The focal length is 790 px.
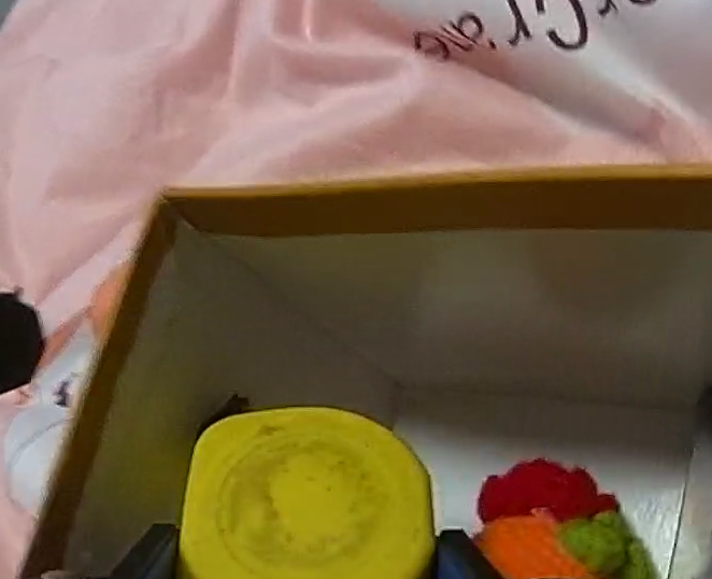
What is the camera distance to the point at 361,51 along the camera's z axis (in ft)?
1.007

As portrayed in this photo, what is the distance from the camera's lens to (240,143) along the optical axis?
338 mm

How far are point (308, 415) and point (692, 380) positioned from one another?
0.095m

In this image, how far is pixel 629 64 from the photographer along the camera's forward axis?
248 millimetres

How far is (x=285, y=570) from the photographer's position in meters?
0.129

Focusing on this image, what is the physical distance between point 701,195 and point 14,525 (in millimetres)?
288

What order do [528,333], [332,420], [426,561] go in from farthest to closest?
[528,333]
[332,420]
[426,561]

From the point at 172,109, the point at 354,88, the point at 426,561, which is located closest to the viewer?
the point at 426,561

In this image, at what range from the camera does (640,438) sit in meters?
0.205

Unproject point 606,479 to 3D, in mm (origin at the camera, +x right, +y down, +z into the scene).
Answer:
(68, 50, 206)

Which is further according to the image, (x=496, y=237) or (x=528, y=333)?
(x=528, y=333)

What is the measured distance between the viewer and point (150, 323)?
0.549 ft

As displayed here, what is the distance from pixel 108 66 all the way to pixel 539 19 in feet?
0.765

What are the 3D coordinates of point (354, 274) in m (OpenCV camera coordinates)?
(0.000, -0.003, 0.179)

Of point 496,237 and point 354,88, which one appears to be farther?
point 354,88

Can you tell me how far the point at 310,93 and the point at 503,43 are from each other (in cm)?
8.9

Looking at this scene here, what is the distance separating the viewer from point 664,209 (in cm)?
11.9

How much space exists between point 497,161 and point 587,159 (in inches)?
1.28

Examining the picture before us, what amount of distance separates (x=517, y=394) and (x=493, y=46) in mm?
125

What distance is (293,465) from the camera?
14.5 cm

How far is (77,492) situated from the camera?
15.2 cm

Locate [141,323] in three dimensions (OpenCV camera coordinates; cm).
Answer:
(-4.5, 0.7, 16.5)
